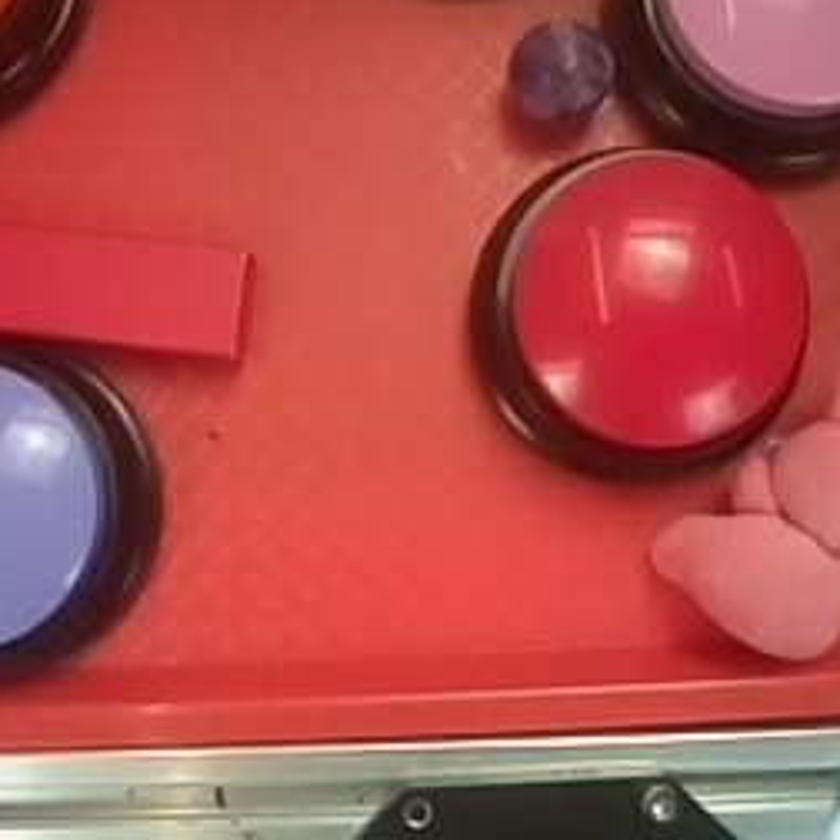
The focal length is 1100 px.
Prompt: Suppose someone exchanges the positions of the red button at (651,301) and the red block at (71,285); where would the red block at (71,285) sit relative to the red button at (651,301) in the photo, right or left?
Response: Right

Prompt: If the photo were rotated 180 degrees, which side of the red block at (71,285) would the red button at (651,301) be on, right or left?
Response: Left

